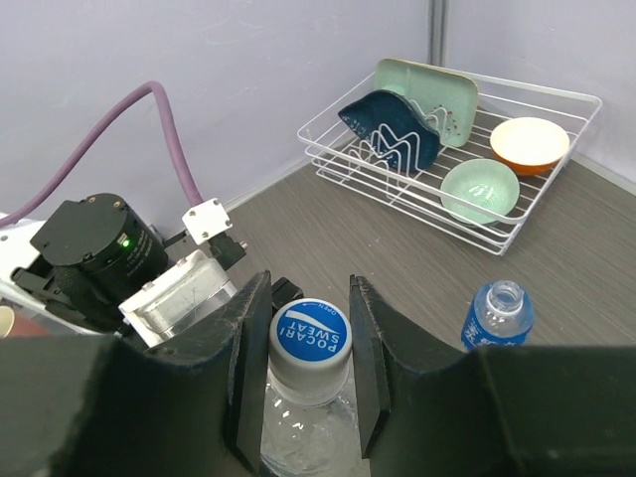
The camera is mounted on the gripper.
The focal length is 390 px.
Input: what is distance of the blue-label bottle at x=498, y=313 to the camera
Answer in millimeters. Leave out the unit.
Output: 360
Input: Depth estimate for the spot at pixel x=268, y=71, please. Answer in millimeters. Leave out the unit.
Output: 702
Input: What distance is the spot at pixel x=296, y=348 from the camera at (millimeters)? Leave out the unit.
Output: 125
